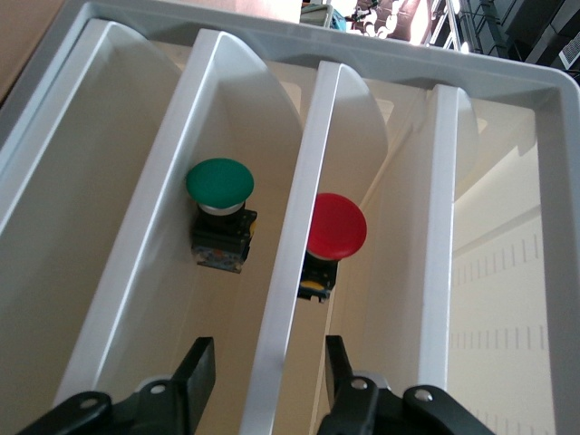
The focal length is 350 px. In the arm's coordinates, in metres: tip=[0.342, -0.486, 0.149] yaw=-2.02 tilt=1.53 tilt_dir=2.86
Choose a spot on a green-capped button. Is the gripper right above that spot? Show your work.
Green-capped button: at (220, 185)
Where the gripper would land: (270, 354)
Error right in the image ≈ 0.077 m (measured parallel to the ground, though from here the point appears left of the landing spot)
Error up in the image ≈ -0.029 m (measured parallel to the ground, though from here the point appears above the landing spot)
Image right, in the arm's axes = (cos(yaw), sin(yaw)) = (cos(-2.02), sin(-2.02)) = (-0.434, -0.901)
Image up, in the arm's axes = (-sin(yaw), cos(yaw)) = (0.901, -0.434)
Move = error right * image right + error up * image up = 0.077 * (-0.434, -0.901) + (-0.029) * (0.901, -0.434) = (-0.060, -0.057) m
Target = tip + move = (0.342, -0.486) + (-0.060, -0.057) = (0.282, -0.543) m
Distance to move = sqrt((-0.060)^2 + (-0.057)^2) = 0.083 m
Lined up (within 0.02 m)? 0.083 >= 0.02, so no
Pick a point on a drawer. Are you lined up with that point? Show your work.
Drawer: at (386, 299)
Where the gripper would land: (270, 354)
Error right in the image ≈ 0.032 m
Error up in the image ≈ -0.039 m (measured parallel to the ground, though from here the point appears above the landing spot)
Image right, in the arm's axes = (cos(yaw), sin(yaw)) = (cos(-2.02), sin(-2.02)) = (-0.434, -0.901)
Image up, in the arm's axes = (-sin(yaw), cos(yaw)) = (0.901, -0.434)
Move = error right * image right + error up * image up = 0.032 * (-0.434, -0.901) + (-0.039) * (0.901, -0.434) = (-0.049, -0.012) m
Target = tip + move = (0.342, -0.486) + (-0.049, -0.012) = (0.293, -0.498) m
Distance to move = sqrt((-0.049)^2 + (-0.012)^2) = 0.050 m
Lined up (within 0.02 m)? 0.050 >= 0.02, so no
